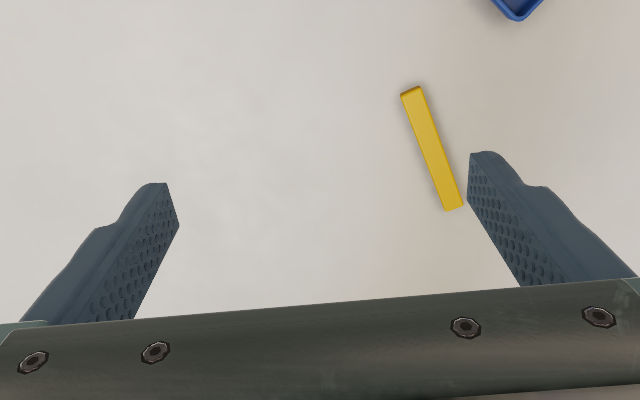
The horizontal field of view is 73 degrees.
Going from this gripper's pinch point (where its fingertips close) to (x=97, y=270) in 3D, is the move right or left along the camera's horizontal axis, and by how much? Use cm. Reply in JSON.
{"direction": "left", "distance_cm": 5.9}

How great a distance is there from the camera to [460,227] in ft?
1.138

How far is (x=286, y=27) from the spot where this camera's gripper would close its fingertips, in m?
0.155

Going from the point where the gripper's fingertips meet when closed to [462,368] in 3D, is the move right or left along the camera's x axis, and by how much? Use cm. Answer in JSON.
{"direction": "right", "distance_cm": 2.1}

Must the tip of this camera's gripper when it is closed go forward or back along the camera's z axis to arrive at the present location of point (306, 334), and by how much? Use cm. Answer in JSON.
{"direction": "back", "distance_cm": 9.3}

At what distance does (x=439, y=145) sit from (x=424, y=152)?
0.037ft

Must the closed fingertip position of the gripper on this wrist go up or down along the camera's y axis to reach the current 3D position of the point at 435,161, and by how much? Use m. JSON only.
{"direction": "up", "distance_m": 0.024}

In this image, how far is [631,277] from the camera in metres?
0.093

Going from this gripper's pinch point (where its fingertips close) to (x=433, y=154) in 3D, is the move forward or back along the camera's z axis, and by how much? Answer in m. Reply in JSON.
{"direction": "forward", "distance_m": 0.144}

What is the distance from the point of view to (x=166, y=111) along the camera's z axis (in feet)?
0.992

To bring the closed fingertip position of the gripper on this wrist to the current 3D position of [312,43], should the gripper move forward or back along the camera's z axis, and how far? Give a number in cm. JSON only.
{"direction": "forward", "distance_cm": 11.6}

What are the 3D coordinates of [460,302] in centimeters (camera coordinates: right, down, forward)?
(2.4, 1.7, 7.4)

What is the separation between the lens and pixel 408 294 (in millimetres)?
381

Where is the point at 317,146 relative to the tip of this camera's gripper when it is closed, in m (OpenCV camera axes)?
(-0.001, -0.035, 0.150)

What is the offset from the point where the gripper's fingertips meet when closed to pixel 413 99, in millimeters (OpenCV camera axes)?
(63, -63, 125)

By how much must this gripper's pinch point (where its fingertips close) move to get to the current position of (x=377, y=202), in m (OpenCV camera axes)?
(0.045, 0.005, 0.173)

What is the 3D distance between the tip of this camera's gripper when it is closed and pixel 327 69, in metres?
0.149

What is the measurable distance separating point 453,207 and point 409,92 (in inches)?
3.81

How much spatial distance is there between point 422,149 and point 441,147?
1.3 cm

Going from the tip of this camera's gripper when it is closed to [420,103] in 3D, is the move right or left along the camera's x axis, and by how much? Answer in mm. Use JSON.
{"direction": "right", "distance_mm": 68}
